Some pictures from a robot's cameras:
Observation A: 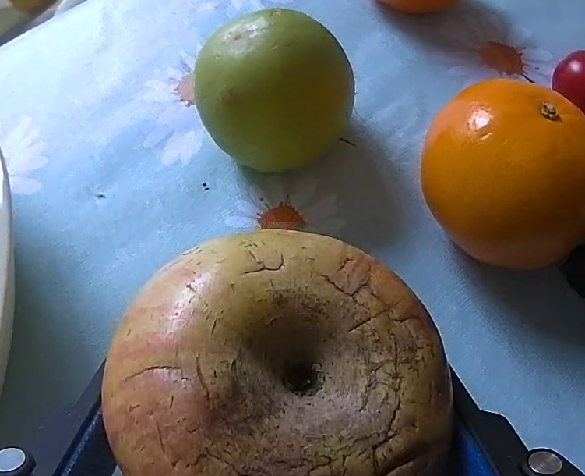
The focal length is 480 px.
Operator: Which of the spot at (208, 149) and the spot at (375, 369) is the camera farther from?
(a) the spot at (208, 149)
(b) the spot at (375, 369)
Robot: a
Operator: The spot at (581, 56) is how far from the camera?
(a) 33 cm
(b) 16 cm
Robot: b
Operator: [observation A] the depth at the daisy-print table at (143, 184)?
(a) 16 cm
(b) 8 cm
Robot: a
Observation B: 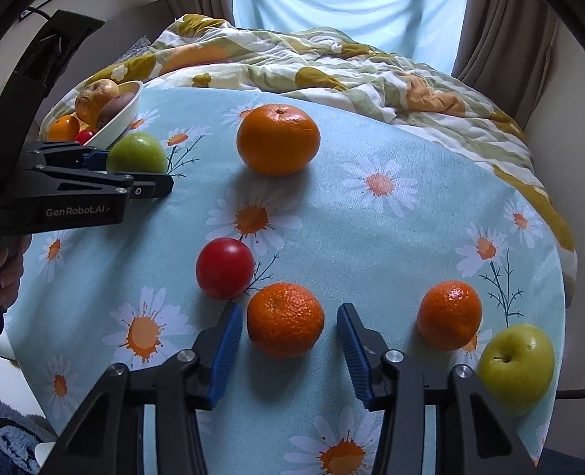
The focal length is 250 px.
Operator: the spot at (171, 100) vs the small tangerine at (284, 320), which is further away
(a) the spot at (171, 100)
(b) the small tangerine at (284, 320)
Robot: a
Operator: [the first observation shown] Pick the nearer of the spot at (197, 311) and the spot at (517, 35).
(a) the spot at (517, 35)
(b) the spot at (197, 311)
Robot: b
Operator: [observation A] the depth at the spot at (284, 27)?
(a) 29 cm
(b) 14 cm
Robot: b
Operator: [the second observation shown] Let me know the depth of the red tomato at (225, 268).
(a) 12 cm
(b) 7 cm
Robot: a
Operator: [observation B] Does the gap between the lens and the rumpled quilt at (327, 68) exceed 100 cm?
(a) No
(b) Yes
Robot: a
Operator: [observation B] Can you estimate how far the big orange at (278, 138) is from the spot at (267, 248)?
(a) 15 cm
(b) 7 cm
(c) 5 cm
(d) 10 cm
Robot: b
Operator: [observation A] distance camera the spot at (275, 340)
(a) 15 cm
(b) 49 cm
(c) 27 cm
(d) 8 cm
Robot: d
